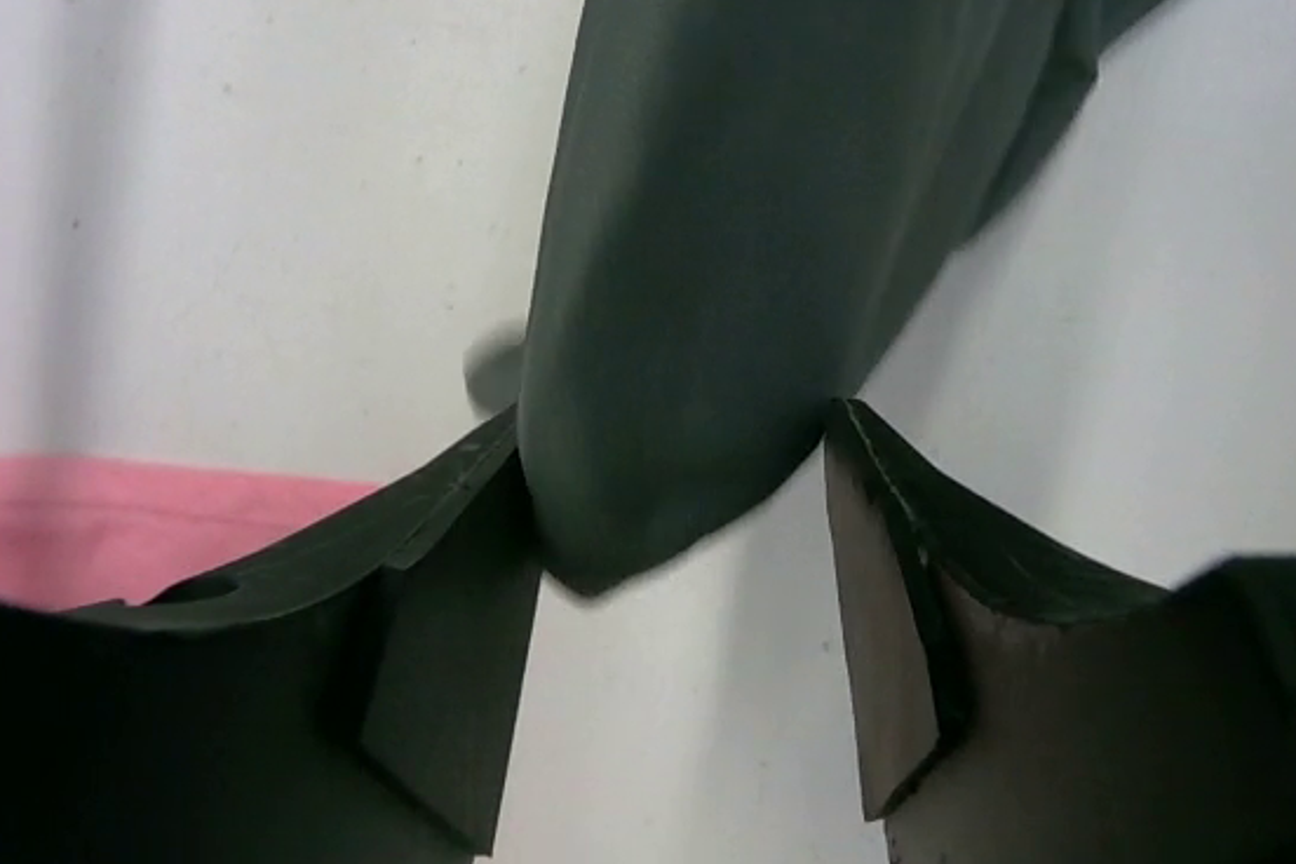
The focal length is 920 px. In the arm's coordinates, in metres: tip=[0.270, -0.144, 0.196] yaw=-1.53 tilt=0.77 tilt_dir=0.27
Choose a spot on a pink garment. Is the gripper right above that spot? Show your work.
Pink garment: pixel (66, 531)
Spot straight below the gripper: (686, 420)
Gap right in the picture: about -0.355 m
Gap up in the picture: about -0.123 m
Picture right, in the arm's axes = (cos(yaw), sin(yaw)) = (cos(-1.53), sin(-1.53)) = (0.041, -0.999)
Picture up, in the arm's axes = (-sin(yaw), cos(yaw)) = (0.999, 0.041)
Move = gap right * picture right + gap up * picture up = -0.355 * (0.041, -0.999) + (-0.123) * (0.999, 0.041) = (-0.137, 0.350) m
Target = tip + move = (0.270, -0.144) + (-0.137, 0.350) = (0.133, 0.206) m
Distance to move = sqrt((-0.137)^2 + 0.350^2) = 0.376 m
Lined up (within 0.02 m)? 0.376 >= 0.02, so no
